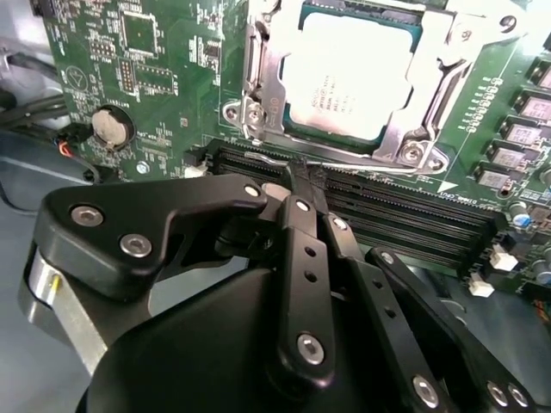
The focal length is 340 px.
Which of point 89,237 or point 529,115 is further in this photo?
point 529,115

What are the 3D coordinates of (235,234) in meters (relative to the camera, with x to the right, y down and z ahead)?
(-0.012, 0.009, 0.108)

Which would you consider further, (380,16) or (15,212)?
(15,212)

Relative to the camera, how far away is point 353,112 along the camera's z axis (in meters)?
0.136

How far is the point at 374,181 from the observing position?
161mm

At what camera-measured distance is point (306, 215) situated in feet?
0.371

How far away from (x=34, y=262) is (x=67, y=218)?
14 millimetres

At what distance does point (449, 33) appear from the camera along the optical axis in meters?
0.114

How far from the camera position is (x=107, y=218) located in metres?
0.073

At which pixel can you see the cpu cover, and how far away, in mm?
(394, 142), 140 mm

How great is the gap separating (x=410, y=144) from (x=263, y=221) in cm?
7.3

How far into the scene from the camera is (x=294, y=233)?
0.096 m

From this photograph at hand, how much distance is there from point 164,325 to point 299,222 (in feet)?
0.181

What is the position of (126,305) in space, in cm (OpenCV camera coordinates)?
(-3.0, 2.1, 6.9)

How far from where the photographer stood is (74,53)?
0.164m

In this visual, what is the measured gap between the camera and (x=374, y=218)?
0.172m

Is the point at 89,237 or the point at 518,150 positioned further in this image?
the point at 518,150

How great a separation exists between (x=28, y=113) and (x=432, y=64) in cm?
22.1
